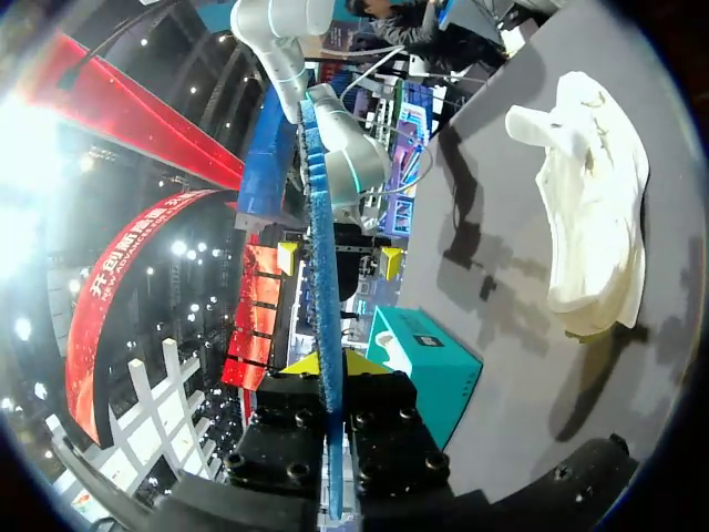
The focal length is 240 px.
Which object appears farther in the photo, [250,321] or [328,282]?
[250,321]

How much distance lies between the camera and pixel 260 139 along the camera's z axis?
2215 millimetres

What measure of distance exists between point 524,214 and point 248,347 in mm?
7450

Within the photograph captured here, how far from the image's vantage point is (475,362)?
0.338 metres

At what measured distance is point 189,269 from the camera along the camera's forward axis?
4793 mm

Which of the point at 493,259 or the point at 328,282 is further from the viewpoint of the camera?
the point at 493,259

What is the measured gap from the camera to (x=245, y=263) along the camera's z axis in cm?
643.4

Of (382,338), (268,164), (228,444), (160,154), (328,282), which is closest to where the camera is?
(328,282)

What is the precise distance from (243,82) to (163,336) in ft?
22.194

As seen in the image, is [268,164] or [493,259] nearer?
[493,259]

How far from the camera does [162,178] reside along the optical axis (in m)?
3.574

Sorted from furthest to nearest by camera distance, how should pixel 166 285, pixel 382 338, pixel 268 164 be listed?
pixel 166 285, pixel 268 164, pixel 382 338

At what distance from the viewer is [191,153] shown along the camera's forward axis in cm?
337.0

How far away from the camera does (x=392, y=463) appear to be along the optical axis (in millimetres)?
46

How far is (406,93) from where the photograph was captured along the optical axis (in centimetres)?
190.7

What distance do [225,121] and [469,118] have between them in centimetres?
616.2

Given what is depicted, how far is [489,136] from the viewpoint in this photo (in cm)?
37.8

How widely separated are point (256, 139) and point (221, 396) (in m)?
7.280

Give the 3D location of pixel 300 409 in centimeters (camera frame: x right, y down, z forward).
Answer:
(-1.7, 5.1, 7.1)

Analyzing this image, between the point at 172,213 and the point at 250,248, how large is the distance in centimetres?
292.2

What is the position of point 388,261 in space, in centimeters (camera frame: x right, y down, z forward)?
(3.9, -0.4, 22.4)

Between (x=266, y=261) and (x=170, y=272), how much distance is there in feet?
9.400

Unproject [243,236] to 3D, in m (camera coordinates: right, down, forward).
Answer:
(-3.049, -0.842, 6.364)
